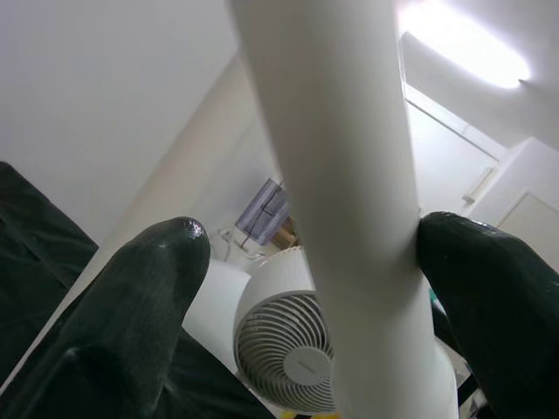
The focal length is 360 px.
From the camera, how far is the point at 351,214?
85 mm

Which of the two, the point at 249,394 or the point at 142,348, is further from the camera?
the point at 249,394

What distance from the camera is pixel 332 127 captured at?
0.250ft

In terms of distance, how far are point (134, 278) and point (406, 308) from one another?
71 millimetres

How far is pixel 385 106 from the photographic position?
78 mm

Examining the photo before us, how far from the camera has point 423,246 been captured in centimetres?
9.0

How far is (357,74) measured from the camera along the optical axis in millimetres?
73

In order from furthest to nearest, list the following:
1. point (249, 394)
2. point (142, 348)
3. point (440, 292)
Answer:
point (249, 394) → point (440, 292) → point (142, 348)

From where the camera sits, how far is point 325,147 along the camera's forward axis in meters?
0.078

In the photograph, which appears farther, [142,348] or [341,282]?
[341,282]

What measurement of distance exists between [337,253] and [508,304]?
0.125 ft

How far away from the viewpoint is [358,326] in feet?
0.327

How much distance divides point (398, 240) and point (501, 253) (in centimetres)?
2.5

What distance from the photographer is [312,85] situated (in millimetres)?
73

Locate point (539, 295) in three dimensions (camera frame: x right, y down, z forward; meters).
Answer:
(0.045, 0.015, 0.062)

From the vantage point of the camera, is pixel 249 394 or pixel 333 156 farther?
pixel 249 394

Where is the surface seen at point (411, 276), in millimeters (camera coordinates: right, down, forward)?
(34, 18, 95)

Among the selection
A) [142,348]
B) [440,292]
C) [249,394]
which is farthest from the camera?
[249,394]

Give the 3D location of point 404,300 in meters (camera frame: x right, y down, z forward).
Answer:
(0.033, 0.025, 0.097)

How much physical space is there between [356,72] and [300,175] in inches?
1.01

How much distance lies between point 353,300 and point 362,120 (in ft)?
0.158

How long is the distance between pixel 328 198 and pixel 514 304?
0.137 feet

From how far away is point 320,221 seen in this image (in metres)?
0.087
